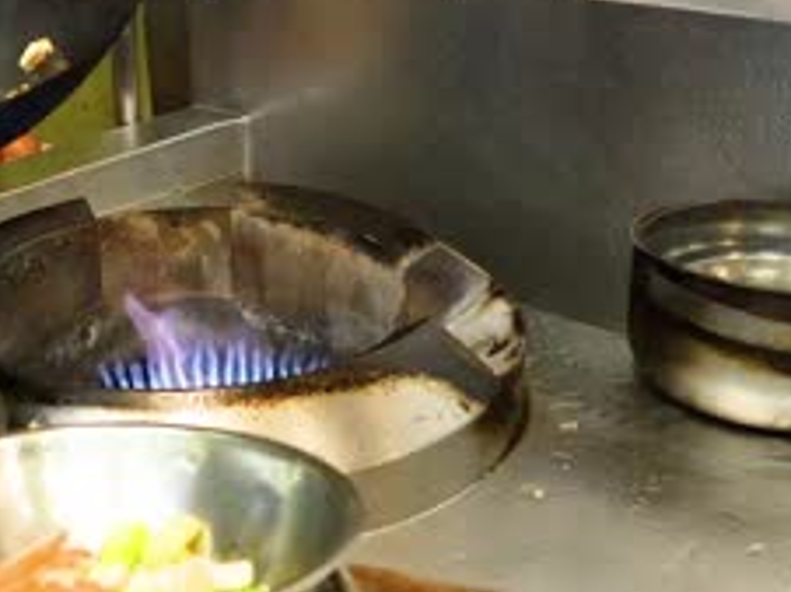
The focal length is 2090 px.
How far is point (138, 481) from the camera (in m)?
0.949
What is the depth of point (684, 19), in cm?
115.5
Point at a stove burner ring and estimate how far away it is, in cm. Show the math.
Position in the image: (215, 366)
Endpoints: (99, 376), (330, 355)
Span in pixels = √((330 - 99)² + (376 - 355)²) = 232 px
Real span ≈ 13.4 cm
Distance = focal length · real span / span in pixels = 2090 · 13.4 / 232 = 120.7 cm
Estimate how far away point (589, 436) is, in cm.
110.1
